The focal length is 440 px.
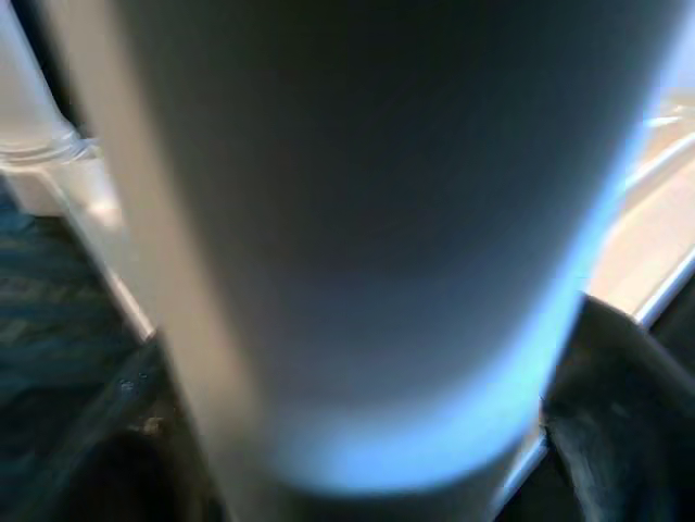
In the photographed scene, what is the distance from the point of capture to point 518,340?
65 mm

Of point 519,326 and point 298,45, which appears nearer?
point 298,45

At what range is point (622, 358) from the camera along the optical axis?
0.207 feet

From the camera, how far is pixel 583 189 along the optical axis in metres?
0.060

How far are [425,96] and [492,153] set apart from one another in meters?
0.011

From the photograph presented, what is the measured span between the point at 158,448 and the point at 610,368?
66 mm

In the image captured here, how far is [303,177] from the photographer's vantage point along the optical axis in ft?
0.163

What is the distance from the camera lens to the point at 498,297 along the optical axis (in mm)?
60

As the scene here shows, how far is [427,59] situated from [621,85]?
0.036 meters

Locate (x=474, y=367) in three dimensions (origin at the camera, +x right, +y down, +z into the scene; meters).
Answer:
(0.019, 0.016, 0.064)

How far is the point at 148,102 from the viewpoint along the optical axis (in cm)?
5.3

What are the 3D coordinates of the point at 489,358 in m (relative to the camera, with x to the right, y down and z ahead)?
(0.021, 0.015, 0.065)

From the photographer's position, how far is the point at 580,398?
6.8 cm

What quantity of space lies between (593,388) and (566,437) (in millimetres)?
11

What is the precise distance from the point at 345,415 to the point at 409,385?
0.033 feet

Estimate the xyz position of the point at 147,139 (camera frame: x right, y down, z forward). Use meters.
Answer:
(-0.025, -0.015, 0.055)

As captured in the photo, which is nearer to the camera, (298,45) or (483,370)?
(298,45)

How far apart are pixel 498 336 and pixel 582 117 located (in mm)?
31

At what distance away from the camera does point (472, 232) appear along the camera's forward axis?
0.054 meters

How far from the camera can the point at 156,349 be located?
2.66 inches

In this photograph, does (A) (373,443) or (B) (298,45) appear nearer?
(B) (298,45)
